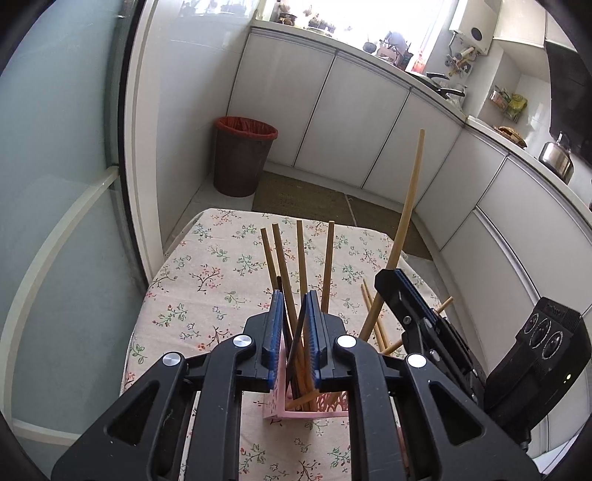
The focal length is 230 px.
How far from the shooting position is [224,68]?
641 mm

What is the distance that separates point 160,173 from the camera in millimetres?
504

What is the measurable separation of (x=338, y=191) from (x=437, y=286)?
75.2cm

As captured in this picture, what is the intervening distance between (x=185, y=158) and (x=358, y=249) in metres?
0.599

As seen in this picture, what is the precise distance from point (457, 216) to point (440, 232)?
14.0 centimetres

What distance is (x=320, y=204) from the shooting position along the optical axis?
3.702 feet

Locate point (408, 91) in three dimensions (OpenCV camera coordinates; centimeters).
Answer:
(54.8, -74.1, 83.6)

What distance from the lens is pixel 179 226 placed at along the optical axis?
29.78 inches

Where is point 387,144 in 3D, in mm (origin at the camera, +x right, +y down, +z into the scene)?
(475, -510, 1048)

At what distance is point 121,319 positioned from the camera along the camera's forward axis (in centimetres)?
24.3

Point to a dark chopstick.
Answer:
(294, 345)

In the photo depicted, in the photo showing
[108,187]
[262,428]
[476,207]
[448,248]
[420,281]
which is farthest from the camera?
[448,248]

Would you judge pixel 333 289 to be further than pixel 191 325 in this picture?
Yes

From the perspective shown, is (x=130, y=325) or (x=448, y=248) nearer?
(x=130, y=325)

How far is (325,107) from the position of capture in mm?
933

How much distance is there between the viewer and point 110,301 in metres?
0.212

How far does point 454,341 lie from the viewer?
0.418ft

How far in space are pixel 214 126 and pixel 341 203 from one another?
0.756 m
